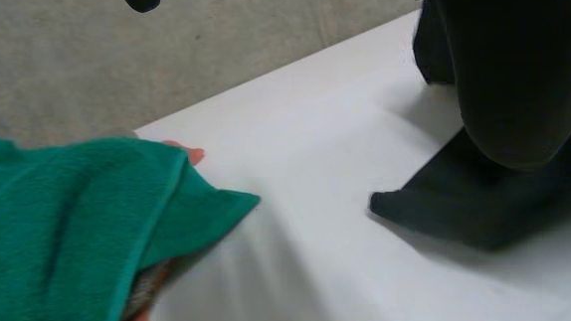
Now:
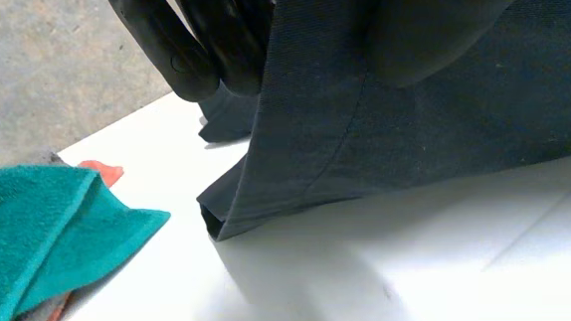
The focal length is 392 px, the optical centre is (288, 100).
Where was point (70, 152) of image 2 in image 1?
[144, 132]
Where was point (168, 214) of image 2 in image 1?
[257, 197]
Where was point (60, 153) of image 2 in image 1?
[136, 132]
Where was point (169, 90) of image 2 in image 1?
[238, 83]
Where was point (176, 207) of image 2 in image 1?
[264, 192]
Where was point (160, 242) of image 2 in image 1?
[254, 223]
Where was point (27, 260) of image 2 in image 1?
[143, 223]
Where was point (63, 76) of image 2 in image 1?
[143, 60]
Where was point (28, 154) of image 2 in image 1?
[103, 130]
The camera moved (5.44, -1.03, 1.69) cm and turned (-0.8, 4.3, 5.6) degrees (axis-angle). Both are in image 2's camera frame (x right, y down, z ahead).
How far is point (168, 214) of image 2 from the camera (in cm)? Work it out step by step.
Same point in image 1: (257, 197)
Lens distortion: small
Corrected for the turn = (257, 197) rotated by (0.8, -4.3, -5.6) degrees = (237, 196)
Shift in x = 237 - 168 = 69 px
Pixels from centre = 237 - 288 = -51 px
Depth = (focal length * move right - pixels from centre * move ahead) / shift = (392 * 5.44 - (-51) * 1.69) / 69 = (2132.48 - (-86.19)) / 69 = 2218.67 / 69 = 32.2 cm
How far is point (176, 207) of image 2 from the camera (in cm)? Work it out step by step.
Same point in image 1: (264, 192)
Lens distortion: small
Corrected for the turn = (264, 192) rotated by (0.8, -4.3, -5.6) degrees = (243, 190)
Shift in x = 243 - 176 = 67 px
Pixels from centre = 243 - 288 = -45 px
Depth = (focal length * move right - pixels from centre * move ahead) / shift = (392 * 5.44 - (-45) * 1.69) / 67 = (2132.48 - (-76.05)) / 67 = 2208.53 / 67 = 33.0 cm
